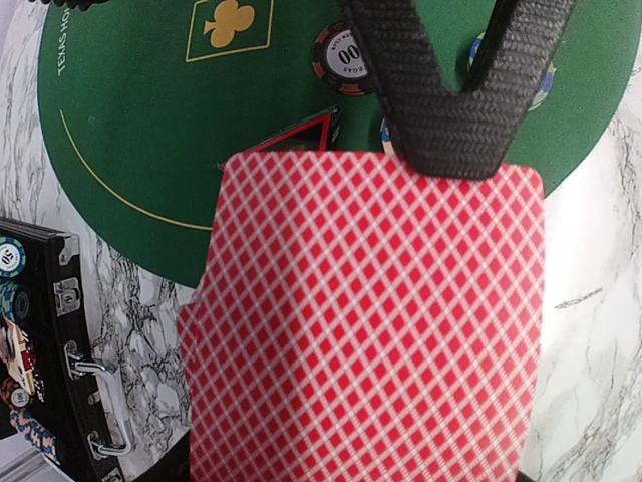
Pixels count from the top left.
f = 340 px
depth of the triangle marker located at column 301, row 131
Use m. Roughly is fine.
~0.15 m

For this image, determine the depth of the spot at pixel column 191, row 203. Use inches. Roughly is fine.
~7 in

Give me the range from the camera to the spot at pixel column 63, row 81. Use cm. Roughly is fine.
~20 cm

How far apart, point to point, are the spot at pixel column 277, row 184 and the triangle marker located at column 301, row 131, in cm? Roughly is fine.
~9 cm

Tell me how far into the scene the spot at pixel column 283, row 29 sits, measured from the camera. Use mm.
~151 mm

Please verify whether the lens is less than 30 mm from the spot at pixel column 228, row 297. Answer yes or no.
no

